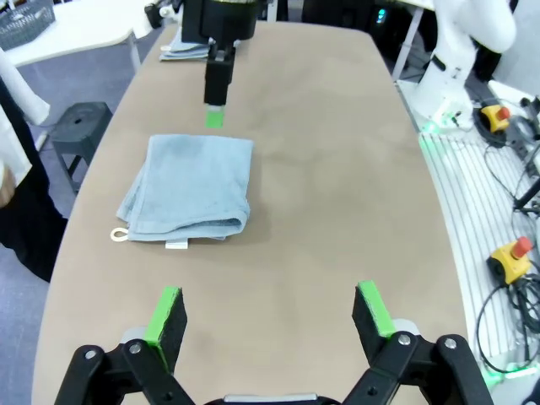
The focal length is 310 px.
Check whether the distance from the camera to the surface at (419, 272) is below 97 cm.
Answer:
Yes
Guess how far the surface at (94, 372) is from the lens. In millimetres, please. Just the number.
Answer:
73
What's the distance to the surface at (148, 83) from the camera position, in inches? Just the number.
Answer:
23.4
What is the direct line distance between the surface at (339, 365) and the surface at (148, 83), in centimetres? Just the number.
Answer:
63.5
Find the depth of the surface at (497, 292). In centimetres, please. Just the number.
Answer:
51.7
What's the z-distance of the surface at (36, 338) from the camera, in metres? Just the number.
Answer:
1.046
